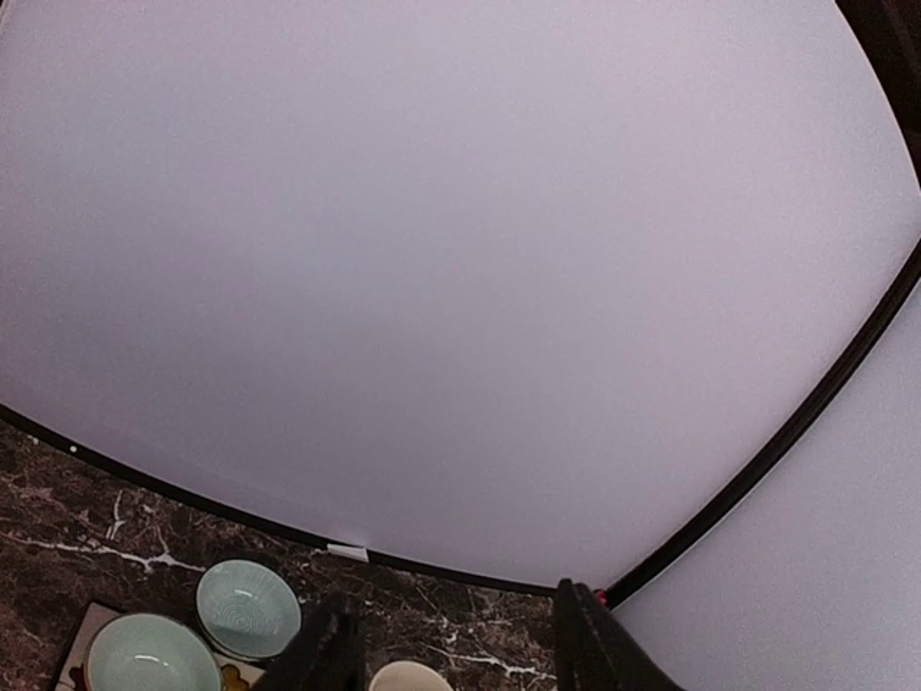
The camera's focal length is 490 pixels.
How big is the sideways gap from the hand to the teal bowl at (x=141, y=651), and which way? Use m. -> The lateral shift required before the jaws line up with the teal bowl at (x=141, y=651) is 0.269m left.
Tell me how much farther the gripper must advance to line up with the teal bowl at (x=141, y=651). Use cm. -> Moving straight along its axis, the tool tip reaches the level of the teal bowl at (x=141, y=651) after 11.6cm.
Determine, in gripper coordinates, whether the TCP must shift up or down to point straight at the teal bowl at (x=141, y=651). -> For pointing at the teal bowl at (x=141, y=651), the required vertical shift in the gripper's own frame is down.
